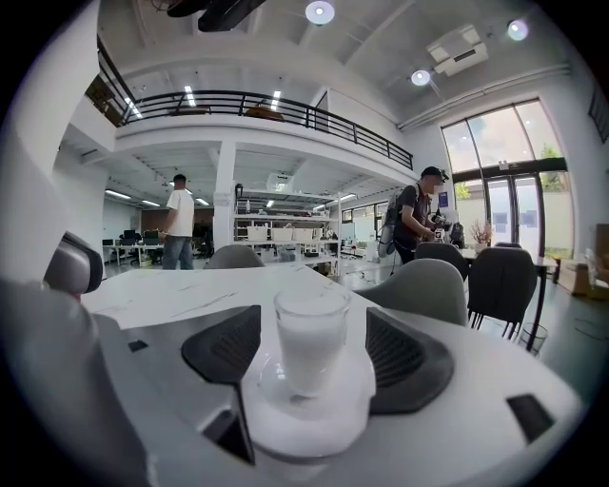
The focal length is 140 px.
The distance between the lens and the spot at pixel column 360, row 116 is 3.189 m.
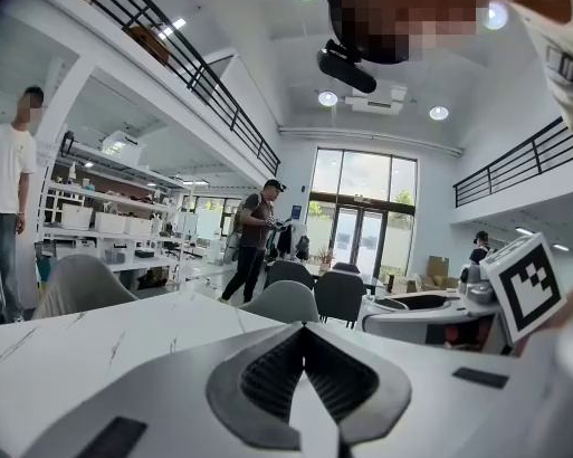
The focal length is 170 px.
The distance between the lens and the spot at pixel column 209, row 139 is 2.596 m.
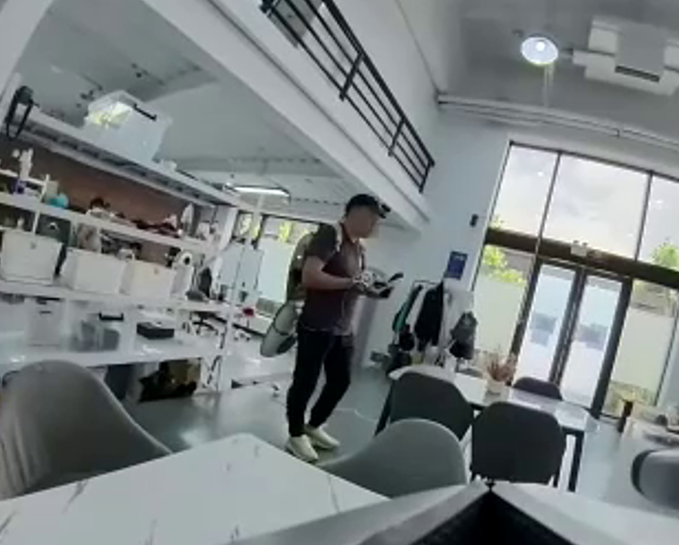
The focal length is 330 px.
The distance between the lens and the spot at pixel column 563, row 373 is 4.168 m.
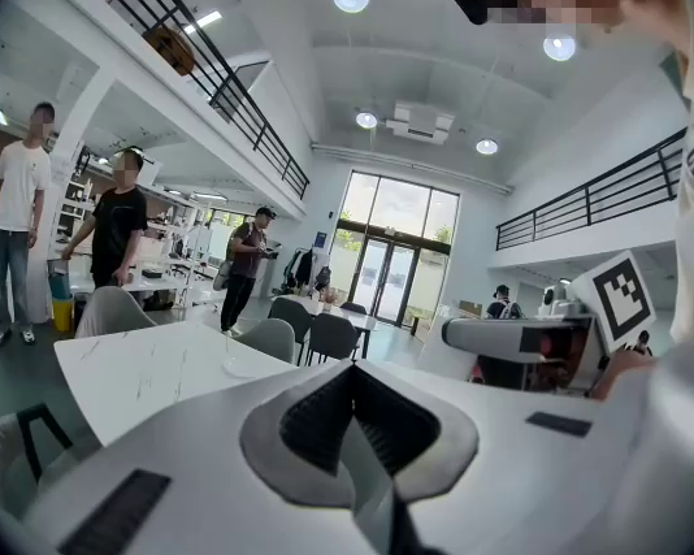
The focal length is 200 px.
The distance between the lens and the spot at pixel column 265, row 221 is 2.209 m.
